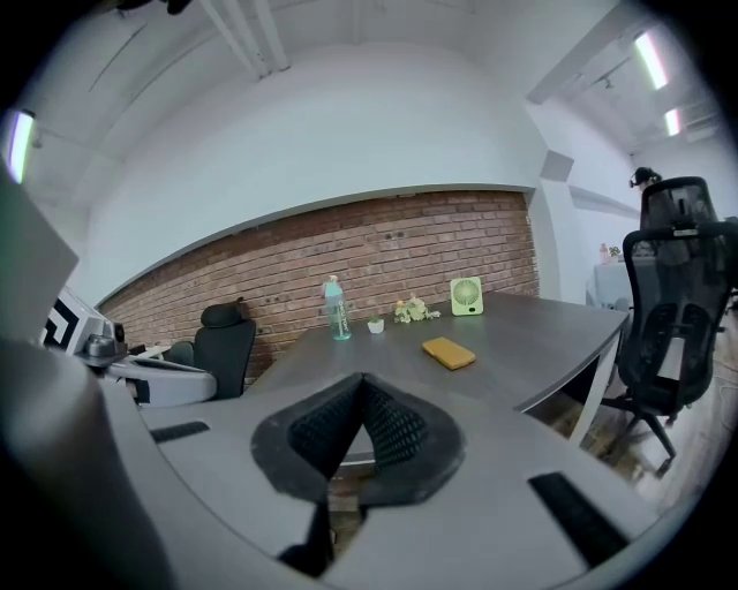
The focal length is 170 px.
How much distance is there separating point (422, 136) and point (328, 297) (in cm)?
107.1

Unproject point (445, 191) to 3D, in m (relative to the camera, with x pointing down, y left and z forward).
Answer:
(-0.634, -0.508, 0.968)

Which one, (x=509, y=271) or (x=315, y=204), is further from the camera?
(x=509, y=271)

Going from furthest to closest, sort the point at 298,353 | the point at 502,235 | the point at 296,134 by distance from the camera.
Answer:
the point at 502,235 → the point at 296,134 → the point at 298,353

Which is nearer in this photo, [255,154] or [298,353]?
[298,353]

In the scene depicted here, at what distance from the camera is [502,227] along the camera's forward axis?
0.99 meters

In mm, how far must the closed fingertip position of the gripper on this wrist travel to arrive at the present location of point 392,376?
334

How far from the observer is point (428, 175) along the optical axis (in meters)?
0.83

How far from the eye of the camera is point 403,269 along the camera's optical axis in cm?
99.9

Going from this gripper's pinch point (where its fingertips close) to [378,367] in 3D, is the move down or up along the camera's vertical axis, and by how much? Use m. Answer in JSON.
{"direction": "down", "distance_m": 0.155}

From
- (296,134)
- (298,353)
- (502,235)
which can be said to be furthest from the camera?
(502,235)

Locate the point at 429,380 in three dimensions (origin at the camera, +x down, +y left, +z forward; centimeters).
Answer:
(19.8, -13.9, 34.4)

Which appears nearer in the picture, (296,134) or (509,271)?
(296,134)

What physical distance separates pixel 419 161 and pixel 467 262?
2.190 feet

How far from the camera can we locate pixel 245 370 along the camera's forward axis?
714 mm

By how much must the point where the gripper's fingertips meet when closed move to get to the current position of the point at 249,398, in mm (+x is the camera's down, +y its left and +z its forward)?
(228, 297, 256)

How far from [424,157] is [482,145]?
468 mm

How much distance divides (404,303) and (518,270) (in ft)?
3.13

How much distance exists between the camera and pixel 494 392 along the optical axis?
250mm

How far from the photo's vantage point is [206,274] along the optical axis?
0.97m

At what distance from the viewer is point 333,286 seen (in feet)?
2.32

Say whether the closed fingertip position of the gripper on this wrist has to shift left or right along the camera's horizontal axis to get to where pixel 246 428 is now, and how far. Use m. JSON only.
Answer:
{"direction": "left", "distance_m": 0.237}

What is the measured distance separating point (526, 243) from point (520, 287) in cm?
33.6

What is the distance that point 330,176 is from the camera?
817 millimetres

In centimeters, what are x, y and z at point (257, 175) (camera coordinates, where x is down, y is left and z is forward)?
(-66.6, 62.5, 80.0)

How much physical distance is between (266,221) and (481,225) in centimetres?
135.2

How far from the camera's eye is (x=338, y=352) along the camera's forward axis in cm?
60.1
